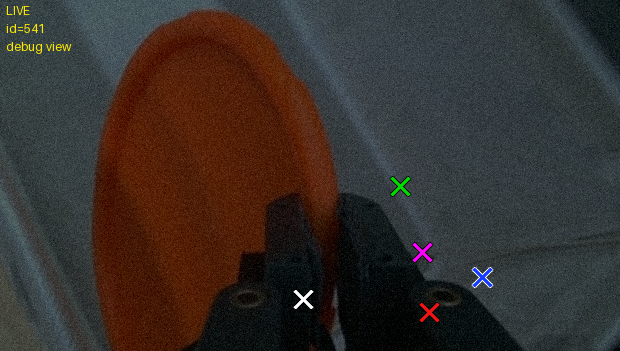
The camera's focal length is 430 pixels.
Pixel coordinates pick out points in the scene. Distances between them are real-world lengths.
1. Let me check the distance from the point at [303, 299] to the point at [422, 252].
~319 millimeters
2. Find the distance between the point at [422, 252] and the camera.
~375 millimeters
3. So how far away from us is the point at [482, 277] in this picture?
~315 millimeters
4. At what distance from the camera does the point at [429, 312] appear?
~65 millimeters
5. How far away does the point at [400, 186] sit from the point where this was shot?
~385 millimeters
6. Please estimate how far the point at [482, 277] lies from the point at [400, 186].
~106 millimeters
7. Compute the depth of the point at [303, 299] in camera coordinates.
~76 millimeters
